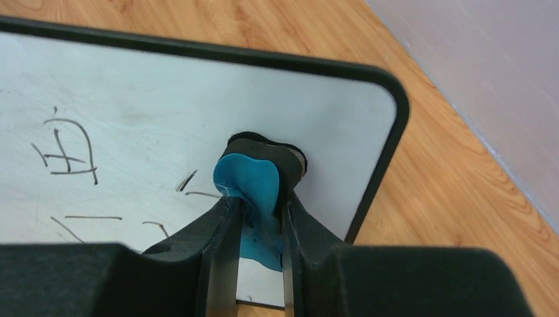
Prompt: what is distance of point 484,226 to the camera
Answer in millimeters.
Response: About 297 millimeters.

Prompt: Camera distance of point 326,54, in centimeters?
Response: About 33.1 centimeters.

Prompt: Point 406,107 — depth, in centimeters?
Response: About 11.5 centimeters.

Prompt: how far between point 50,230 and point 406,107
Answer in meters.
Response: About 0.243 meters.

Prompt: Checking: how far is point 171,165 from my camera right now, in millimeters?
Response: About 154 millimeters.

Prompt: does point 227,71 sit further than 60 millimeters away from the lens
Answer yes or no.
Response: Yes.

